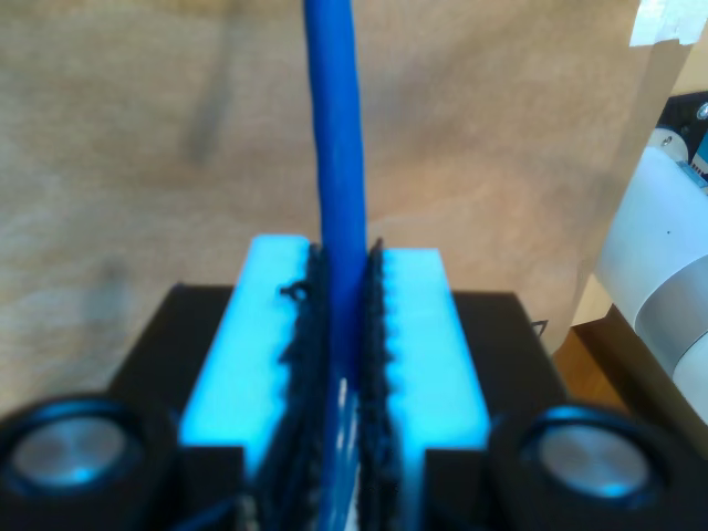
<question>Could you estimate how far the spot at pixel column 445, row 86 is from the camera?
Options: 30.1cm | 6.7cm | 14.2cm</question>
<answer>30.1cm</answer>
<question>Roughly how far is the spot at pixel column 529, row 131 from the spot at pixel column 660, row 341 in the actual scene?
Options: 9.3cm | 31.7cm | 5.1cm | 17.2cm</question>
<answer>17.2cm</answer>
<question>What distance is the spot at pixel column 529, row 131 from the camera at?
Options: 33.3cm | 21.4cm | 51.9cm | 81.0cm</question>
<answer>33.3cm</answer>
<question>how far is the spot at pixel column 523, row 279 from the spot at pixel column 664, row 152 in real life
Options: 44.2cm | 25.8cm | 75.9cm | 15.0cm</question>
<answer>15.0cm</answer>
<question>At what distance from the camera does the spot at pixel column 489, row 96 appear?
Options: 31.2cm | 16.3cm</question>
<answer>31.2cm</answer>
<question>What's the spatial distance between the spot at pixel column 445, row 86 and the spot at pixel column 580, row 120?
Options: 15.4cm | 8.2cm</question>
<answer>8.2cm</answer>
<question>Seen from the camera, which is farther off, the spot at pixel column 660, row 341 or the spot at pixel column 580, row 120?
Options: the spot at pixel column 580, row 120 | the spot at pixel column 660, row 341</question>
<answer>the spot at pixel column 660, row 341</answer>
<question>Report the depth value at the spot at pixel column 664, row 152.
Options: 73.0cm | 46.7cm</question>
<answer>46.7cm</answer>
